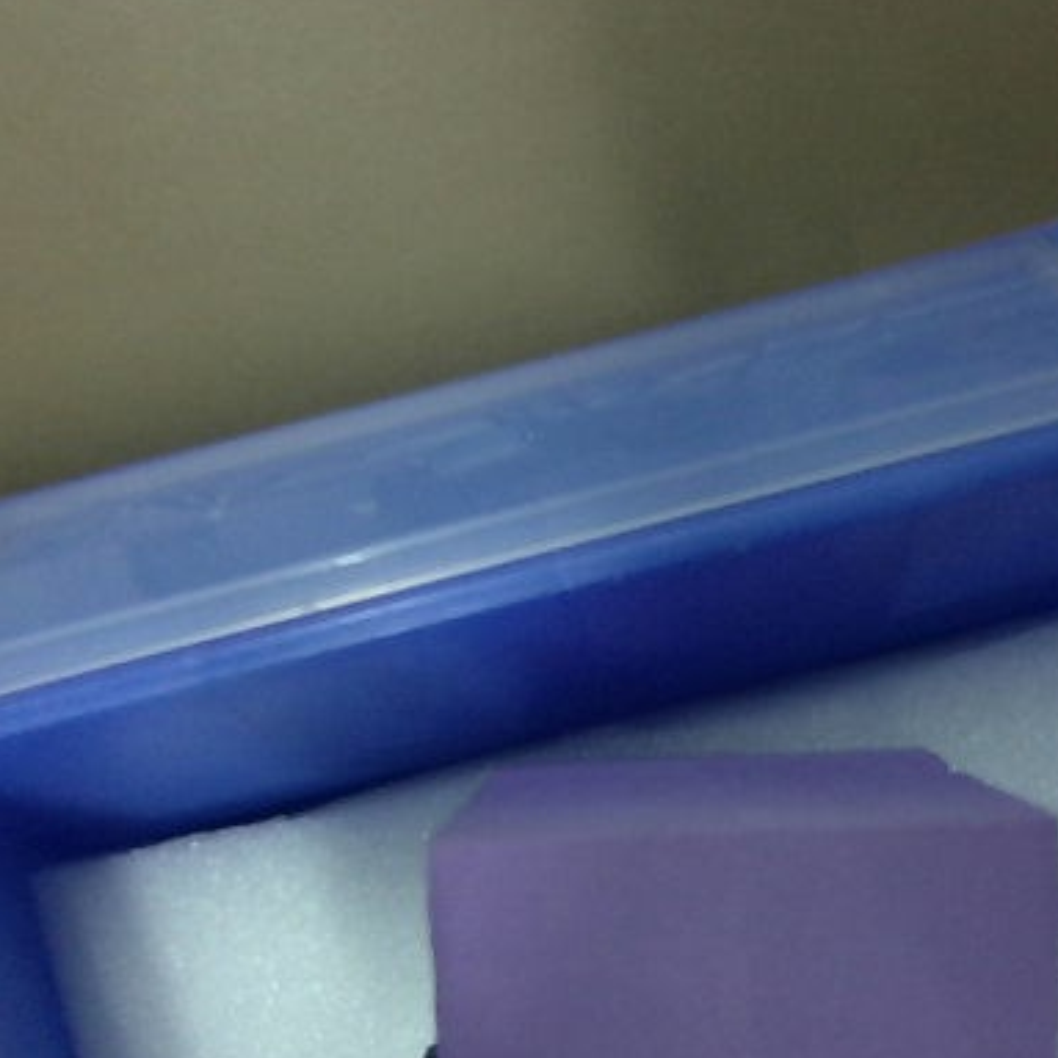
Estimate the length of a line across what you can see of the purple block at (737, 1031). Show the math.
True span ≈ 5.9 cm
Endpoints: (440, 1031), (1056, 1031)
Span in the image = 1056 − 440 = 616 px
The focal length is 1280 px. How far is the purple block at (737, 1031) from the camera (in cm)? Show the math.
Distance = focal length × true span ÷ span in the image = 1280 × 5.9 ÷ 616 = 12.3 cm
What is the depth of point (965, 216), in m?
0.217
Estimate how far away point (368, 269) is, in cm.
21.8
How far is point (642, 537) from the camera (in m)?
0.149
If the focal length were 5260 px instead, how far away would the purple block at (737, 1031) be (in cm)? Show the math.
Distance = focal length × true span ÷ span in the image = 5260 × 5.9 ÷ 616 = 50.4 cm
